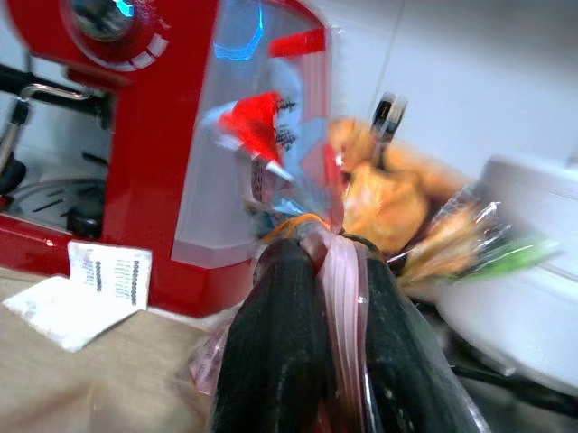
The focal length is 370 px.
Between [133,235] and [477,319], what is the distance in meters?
0.307

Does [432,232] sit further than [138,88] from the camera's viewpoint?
No

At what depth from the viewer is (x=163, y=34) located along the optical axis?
26.4 cm

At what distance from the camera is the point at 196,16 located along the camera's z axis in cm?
26.2

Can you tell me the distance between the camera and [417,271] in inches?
4.18

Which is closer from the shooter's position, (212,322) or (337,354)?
(337,354)

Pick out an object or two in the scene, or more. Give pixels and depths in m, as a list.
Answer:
- plastic bag (348, 299): 0.068 m

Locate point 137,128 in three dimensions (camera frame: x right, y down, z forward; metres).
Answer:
(-0.118, -0.065, 0.286)

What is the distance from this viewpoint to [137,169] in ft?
0.964

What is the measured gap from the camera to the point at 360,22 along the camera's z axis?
476 mm

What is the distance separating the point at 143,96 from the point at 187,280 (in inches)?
6.24

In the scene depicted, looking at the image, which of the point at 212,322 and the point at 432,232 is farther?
the point at 212,322

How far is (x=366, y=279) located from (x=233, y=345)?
0.028 metres

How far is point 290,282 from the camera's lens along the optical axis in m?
0.070

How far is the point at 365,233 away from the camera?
108mm

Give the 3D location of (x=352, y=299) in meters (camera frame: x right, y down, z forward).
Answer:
(0.012, 0.017, 0.067)

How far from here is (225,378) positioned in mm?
61

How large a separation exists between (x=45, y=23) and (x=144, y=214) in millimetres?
156
